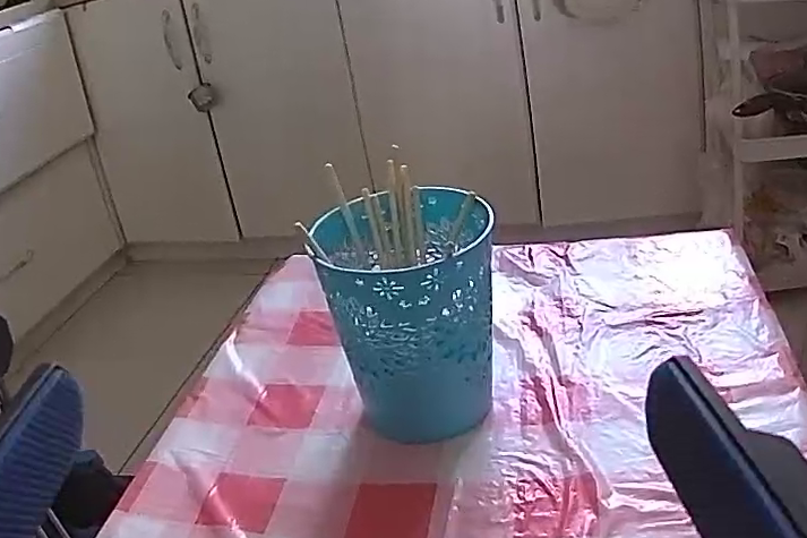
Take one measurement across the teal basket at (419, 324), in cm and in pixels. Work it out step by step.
Real size ≈ 10.9 cm
Edges: (332, 315), (490, 315)
Size in the image = 490 − 332 = 158 px
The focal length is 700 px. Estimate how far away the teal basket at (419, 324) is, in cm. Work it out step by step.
Depth = focal length × real size / size in the image = 700 × 10.9 / 158 = 48.3 cm
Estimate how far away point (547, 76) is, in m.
1.381
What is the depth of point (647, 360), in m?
0.521
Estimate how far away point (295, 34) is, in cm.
149.4
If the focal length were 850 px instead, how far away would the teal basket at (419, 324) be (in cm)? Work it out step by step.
Depth = focal length × real size / size in the image = 850 × 10.9 / 158 = 58.6 cm
